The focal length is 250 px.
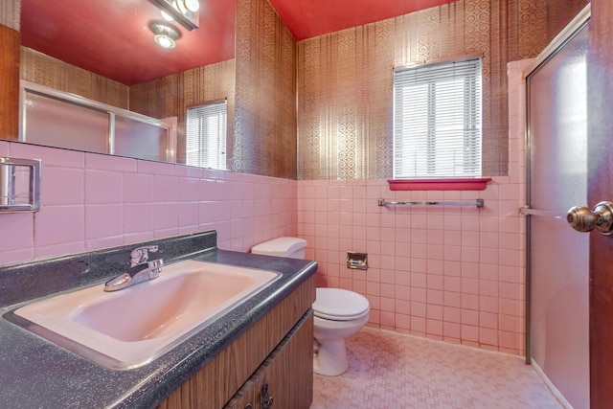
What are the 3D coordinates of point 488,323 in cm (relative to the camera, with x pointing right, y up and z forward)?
(121, -79, 168)

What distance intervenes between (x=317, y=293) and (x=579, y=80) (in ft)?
5.54

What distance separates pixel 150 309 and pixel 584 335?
173 centimetres

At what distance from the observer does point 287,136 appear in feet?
6.73

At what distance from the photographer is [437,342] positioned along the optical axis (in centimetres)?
178

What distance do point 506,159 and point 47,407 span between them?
214 centimetres

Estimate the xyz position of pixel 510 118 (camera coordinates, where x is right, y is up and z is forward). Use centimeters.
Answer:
(129, 55, 161)

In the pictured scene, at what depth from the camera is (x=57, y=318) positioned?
561mm

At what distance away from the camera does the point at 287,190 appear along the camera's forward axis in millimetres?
2020

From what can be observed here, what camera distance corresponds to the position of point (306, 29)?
6.64ft

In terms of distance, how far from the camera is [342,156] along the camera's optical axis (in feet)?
6.64

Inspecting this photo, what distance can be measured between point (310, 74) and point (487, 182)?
1558 mm

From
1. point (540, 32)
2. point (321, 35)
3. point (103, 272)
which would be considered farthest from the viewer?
point (321, 35)

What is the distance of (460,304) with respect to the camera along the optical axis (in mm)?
1737

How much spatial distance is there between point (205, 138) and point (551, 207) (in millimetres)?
1815

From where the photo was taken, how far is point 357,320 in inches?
54.1

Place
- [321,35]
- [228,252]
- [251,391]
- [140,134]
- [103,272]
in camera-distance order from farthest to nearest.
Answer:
[321,35] > [228,252] > [140,134] > [103,272] > [251,391]

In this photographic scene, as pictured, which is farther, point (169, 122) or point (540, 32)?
point (540, 32)

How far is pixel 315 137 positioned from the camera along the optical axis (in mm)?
2115

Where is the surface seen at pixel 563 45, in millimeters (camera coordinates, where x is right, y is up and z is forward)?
(1241, 767, 1222)

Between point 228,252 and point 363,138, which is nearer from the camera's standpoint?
point 228,252

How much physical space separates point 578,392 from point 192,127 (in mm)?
2132

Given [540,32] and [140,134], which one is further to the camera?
[540,32]
